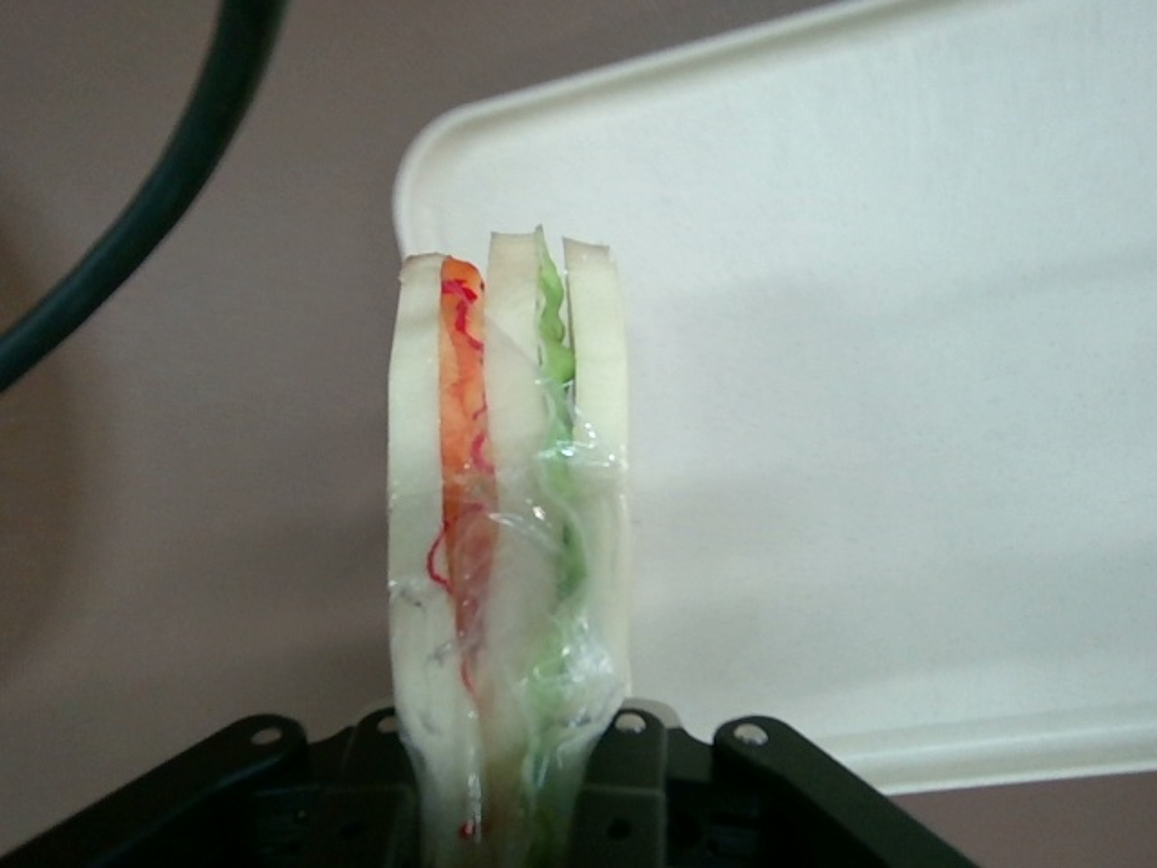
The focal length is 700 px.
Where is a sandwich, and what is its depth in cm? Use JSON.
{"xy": [512, 543], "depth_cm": 12.4}
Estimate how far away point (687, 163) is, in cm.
24.2
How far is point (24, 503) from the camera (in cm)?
30.1
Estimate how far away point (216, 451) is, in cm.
28.5
